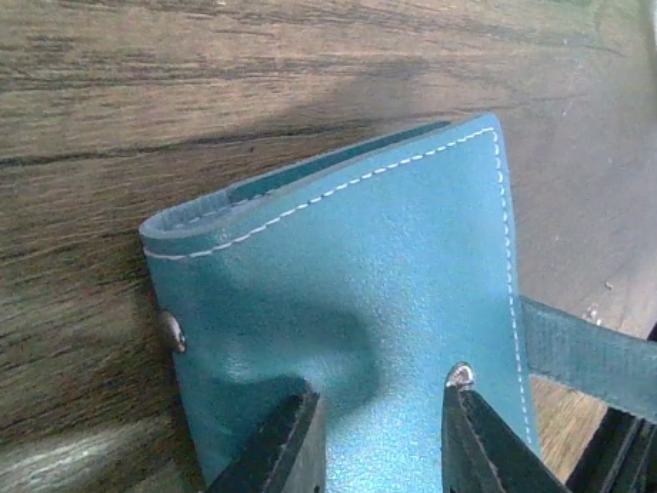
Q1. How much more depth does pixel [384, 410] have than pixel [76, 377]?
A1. Depth difference is 1.0 in.

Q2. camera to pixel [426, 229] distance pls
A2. 4.1 in, roughly.

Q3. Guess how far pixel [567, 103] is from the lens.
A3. About 8.4 in.

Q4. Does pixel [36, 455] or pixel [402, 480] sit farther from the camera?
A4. Pixel [402, 480] is further.

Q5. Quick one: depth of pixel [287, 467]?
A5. It's about 2.8 in away.

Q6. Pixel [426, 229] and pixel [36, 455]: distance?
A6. My estimate is 2.7 in.

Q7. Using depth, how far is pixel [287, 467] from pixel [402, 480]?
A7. 1.8 in

